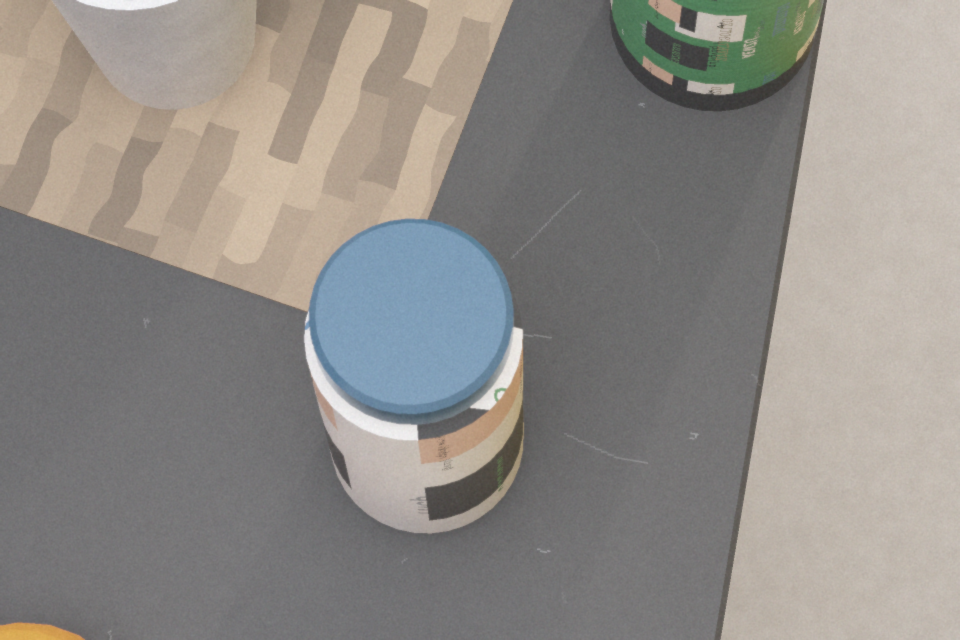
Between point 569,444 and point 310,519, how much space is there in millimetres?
85

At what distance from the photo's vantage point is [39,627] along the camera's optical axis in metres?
0.854

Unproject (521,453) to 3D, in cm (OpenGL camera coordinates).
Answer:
(1.3, -4.2, -90.6)

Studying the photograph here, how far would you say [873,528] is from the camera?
5.076 ft

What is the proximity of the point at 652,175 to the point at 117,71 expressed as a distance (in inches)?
6.89

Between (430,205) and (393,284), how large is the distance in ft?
0.503

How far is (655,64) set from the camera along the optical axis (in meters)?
0.929

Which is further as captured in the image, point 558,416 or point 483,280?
point 558,416

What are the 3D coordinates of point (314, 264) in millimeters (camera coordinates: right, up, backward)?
(-53, 18, -935)

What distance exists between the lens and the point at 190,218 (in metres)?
0.941

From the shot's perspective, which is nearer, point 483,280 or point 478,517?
point 483,280

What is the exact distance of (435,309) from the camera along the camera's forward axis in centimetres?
78.7

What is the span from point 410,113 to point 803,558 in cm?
65.3

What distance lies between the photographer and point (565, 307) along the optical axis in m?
0.930

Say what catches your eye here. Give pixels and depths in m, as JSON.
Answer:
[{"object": "jar", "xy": [418, 374], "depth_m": 0.782}]

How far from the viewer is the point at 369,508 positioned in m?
0.895

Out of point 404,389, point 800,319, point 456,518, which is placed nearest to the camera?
point 404,389

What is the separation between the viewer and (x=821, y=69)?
162.6 centimetres
